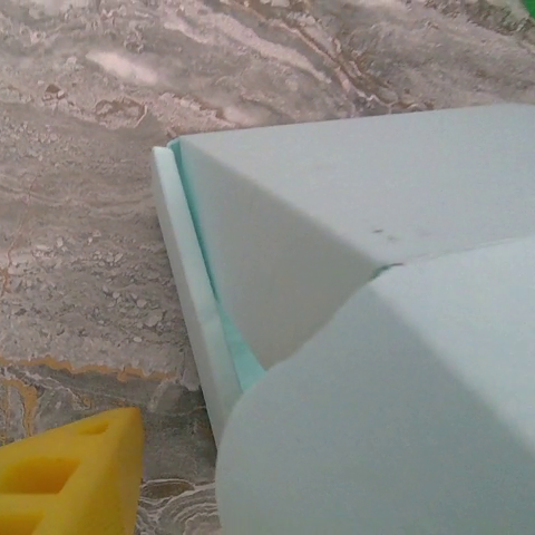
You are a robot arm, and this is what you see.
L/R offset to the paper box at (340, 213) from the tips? Looks like 0.8 in to the right.
